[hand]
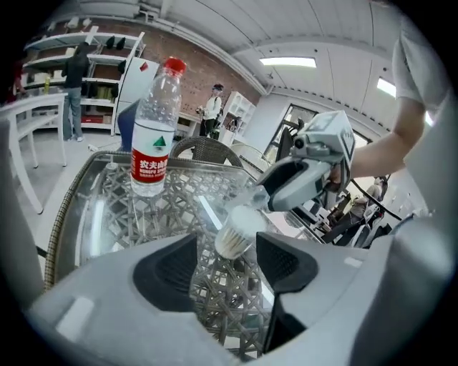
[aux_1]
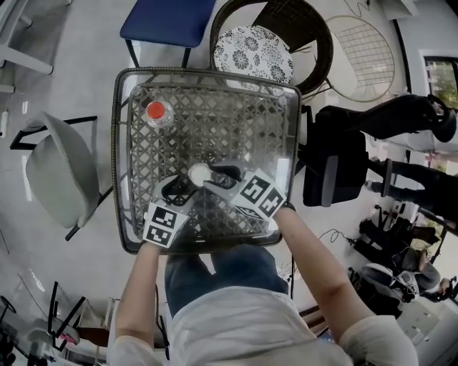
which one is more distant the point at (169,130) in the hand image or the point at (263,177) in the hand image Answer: The point at (263,177) in the hand image
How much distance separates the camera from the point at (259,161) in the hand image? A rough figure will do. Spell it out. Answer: Three hundred eighty-nine centimetres
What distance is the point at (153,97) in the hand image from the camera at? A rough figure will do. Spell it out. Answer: Ten centimetres
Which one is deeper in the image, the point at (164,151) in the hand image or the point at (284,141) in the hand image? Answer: The point at (284,141) in the hand image
